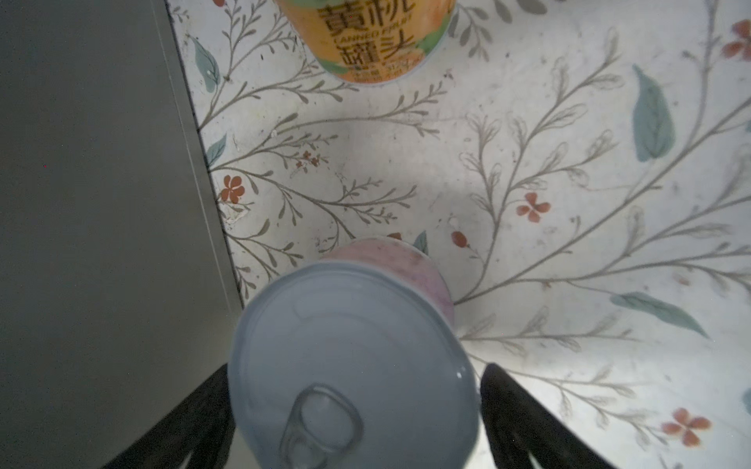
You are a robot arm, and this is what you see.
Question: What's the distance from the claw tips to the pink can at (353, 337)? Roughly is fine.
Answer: approx 1 inch

